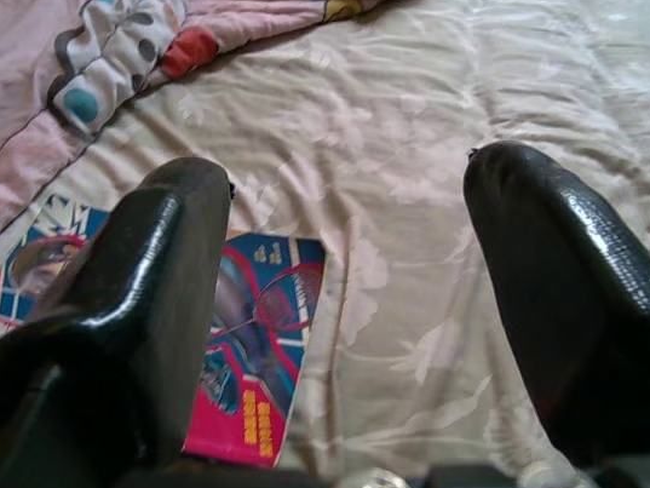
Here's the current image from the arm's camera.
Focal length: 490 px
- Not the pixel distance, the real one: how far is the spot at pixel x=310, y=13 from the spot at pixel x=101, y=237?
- 56.2 centimeters
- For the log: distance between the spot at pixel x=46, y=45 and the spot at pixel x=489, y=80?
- 43.6 centimeters
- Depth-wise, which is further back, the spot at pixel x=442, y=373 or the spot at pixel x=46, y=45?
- the spot at pixel x=46, y=45
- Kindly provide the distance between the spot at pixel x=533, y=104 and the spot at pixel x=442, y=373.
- 33.3 centimeters
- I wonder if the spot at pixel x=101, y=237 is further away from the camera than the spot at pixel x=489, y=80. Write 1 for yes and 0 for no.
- 0
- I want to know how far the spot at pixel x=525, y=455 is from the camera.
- 27.7 centimeters
